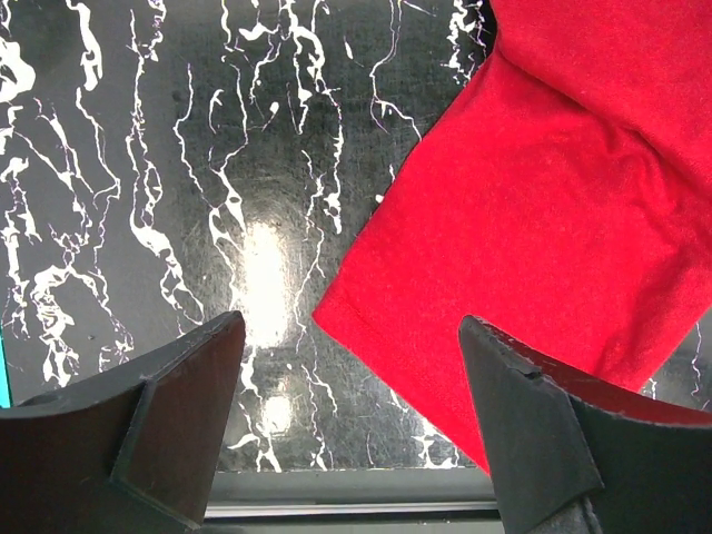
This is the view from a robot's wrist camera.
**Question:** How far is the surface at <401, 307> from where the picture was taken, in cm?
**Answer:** 29.4 cm.

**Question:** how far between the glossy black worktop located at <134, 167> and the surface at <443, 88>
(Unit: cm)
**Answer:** 21.1 cm.

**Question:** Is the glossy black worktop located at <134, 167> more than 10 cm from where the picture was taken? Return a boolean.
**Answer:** True

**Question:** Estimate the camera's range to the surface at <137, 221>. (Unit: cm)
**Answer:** 29.5 cm.

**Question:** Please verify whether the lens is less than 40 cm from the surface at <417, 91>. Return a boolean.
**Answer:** True

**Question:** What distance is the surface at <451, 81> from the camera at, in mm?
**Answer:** 276 mm.

